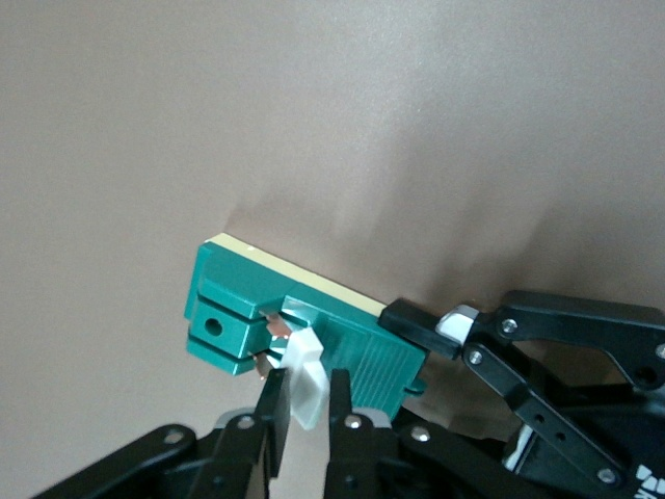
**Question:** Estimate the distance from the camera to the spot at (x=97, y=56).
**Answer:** 208 mm

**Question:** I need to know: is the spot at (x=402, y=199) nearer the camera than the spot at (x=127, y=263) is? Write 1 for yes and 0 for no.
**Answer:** 1

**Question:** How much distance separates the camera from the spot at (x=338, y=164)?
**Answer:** 189 mm

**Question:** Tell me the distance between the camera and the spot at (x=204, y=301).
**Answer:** 174 mm

